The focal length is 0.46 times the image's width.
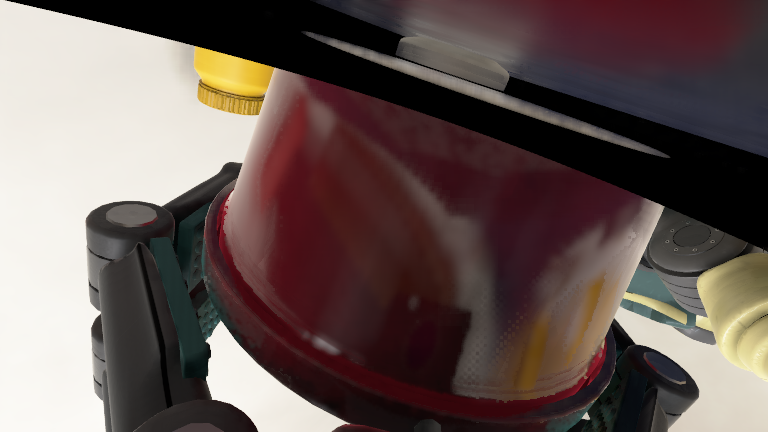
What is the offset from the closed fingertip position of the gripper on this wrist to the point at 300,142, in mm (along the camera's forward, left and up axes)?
(-78, 14, 34)

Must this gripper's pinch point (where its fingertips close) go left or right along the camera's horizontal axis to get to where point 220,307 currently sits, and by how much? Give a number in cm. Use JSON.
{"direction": "left", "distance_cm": 3.1}

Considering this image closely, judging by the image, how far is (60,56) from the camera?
0.387 metres

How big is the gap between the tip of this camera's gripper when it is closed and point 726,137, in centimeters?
14.3

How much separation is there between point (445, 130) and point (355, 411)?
42 millimetres

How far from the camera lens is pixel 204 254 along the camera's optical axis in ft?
0.238

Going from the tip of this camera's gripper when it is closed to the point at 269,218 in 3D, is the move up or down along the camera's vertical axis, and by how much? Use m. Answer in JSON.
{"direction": "up", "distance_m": 0.022}

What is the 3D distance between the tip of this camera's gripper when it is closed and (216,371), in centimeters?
81.5

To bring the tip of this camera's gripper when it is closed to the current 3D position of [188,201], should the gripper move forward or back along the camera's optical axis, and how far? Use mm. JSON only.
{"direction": "back", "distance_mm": 43}

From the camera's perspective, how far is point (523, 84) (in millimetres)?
333

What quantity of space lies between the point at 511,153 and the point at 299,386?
4.6 centimetres

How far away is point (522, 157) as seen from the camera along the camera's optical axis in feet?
0.150

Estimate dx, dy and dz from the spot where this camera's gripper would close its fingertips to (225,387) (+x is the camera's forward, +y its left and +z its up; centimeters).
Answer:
(70.3, 36.7, -37.3)

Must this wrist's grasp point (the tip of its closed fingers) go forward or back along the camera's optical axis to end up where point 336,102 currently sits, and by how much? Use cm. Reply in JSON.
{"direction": "back", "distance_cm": 8.2}

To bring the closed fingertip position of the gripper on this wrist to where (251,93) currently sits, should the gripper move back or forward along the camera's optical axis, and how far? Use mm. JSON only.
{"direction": "forward", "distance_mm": 295}

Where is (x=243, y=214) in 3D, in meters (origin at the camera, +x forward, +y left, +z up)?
(0.068, 0.026, 0.000)

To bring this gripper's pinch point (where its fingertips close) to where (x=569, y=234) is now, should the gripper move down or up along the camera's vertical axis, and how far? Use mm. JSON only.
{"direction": "up", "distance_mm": 20}

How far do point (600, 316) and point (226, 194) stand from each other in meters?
0.084

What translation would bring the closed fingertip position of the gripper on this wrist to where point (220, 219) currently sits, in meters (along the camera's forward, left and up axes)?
(-0.047, 0.041, 0.022)

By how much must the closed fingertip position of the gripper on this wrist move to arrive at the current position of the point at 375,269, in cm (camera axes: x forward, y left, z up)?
(-8.2, 0.3, 1.5)
